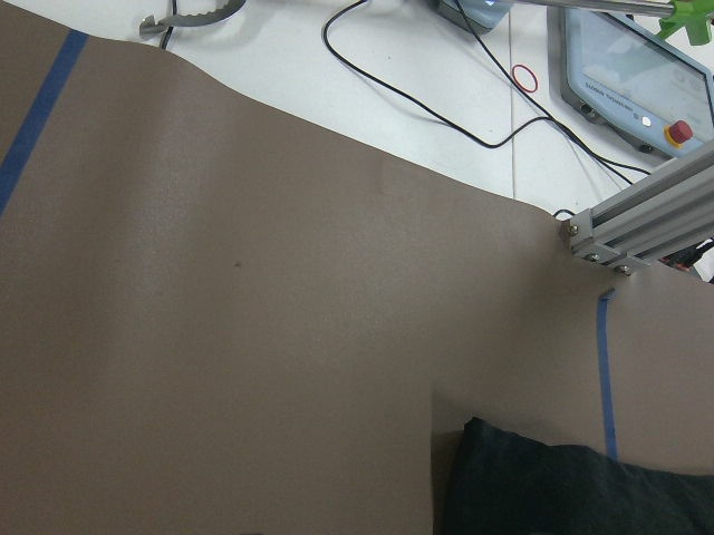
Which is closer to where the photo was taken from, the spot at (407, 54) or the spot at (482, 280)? the spot at (482, 280)
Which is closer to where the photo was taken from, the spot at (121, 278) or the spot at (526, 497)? the spot at (121, 278)
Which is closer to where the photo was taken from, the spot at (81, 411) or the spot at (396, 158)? the spot at (81, 411)
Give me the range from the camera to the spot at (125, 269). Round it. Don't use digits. twenty-six centimetres
